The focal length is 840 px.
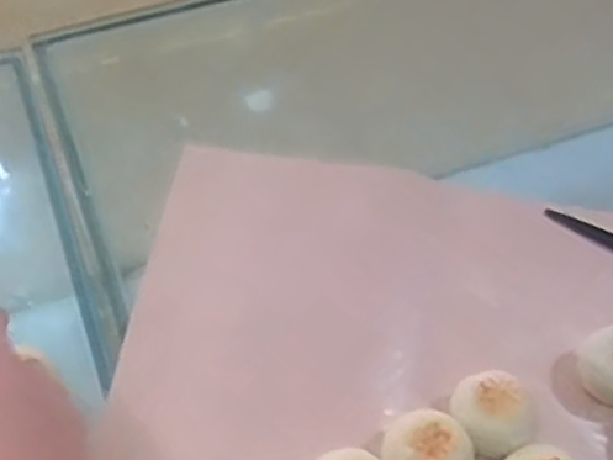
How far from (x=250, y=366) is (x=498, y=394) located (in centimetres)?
14.6

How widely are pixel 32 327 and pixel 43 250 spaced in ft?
0.182

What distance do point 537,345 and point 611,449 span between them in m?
0.075

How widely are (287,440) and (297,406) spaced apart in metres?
0.021

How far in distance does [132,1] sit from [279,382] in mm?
1935

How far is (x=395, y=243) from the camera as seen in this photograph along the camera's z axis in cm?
53.7

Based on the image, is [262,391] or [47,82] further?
[47,82]

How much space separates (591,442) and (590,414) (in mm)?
16

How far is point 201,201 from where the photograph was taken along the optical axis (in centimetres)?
53.7

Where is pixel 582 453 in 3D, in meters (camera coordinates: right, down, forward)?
(0.163, 0.132, 0.487)

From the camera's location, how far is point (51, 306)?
1.728 ft

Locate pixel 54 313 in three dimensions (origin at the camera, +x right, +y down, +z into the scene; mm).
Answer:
(-158, 53, 523)

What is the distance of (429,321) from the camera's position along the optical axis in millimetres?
516

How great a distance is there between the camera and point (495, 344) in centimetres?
51.6

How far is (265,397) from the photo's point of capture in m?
0.495

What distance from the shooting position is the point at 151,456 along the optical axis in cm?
47.6

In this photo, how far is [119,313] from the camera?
1.746 feet

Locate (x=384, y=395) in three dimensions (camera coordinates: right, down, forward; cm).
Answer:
(4.6, 10.0, 49.6)

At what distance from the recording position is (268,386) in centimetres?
49.7
